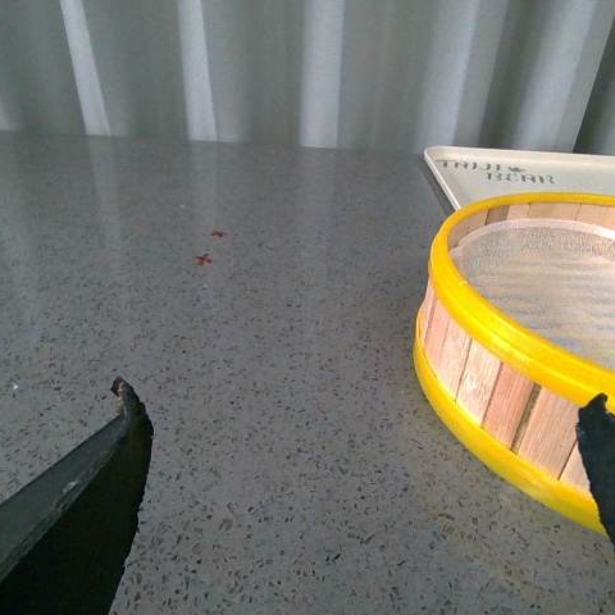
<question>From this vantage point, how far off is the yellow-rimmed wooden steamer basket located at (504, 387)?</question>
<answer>21.0 centimeters</answer>
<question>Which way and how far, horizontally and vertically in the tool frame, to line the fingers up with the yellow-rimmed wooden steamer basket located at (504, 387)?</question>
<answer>right: 6.8 centimeters and down: 6.4 centimeters</answer>
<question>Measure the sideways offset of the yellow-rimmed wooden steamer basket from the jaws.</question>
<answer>right: 6.8 centimeters</answer>
